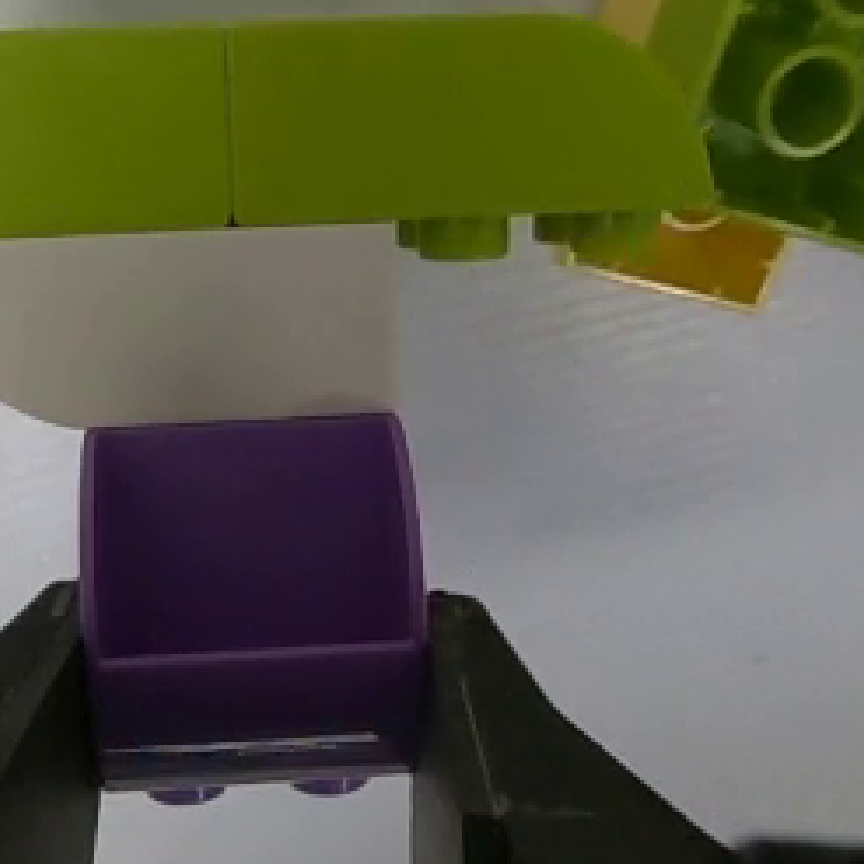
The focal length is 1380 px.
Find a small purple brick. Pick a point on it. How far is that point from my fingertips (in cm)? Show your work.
Where the fingertips would meet: pixel (238, 628), depth ~ 14.9 cm
Small purple brick: pixel (243, 571), depth ~ 13.8 cm
Forward = object depth - fingertip depth = 13.8 - 14.9 = -1.1 cm
Right of the fingertips ~ 0.1 cm
Down from the fingertips ~ -0.7 cm
Straight-line distance = sqrt(forward**2 + right**2 + down**2) = sqrt((-1.1)**2 + 0.1**2 + (-0.7)**2) = 1.3 cm
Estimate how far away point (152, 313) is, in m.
0.138
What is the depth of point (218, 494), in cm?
13.9
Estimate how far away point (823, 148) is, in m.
0.166
